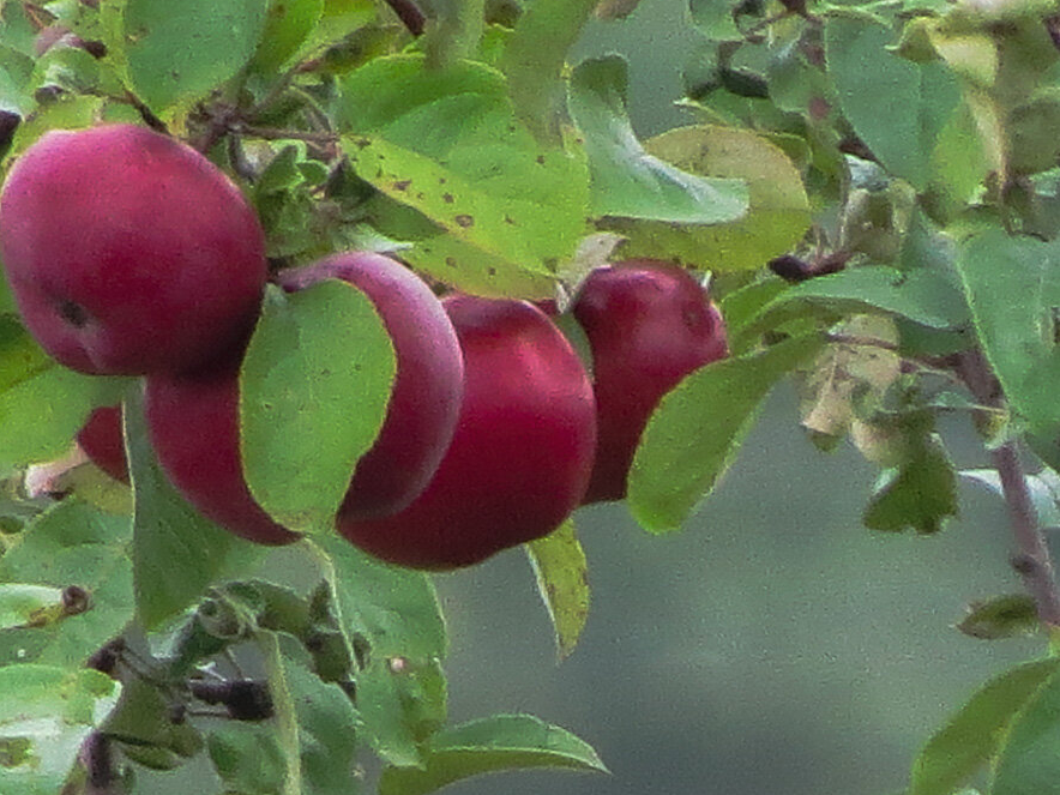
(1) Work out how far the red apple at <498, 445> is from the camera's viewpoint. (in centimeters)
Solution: Somewhere near 100.2 centimeters.
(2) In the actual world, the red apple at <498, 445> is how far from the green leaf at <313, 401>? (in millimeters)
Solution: Just about 108 millimeters.
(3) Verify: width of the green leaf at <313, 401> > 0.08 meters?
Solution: no
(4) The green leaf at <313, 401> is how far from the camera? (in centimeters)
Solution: It's 90.6 centimeters away.
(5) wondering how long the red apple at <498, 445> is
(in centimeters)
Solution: around 7.2 centimeters
